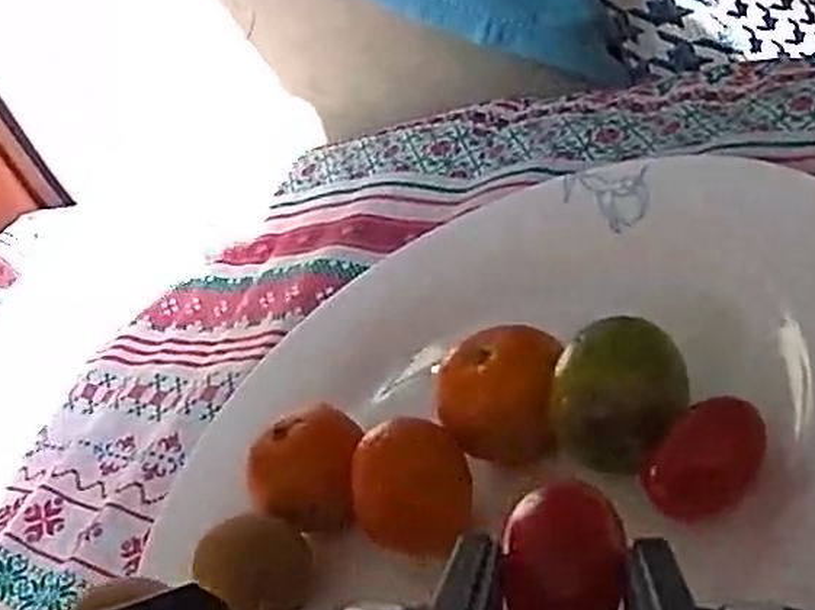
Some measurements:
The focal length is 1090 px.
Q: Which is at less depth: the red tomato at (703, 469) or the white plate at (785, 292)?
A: red tomato
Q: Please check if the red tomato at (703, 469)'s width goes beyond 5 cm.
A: no
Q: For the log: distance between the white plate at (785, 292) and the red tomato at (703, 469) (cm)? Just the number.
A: 5.7
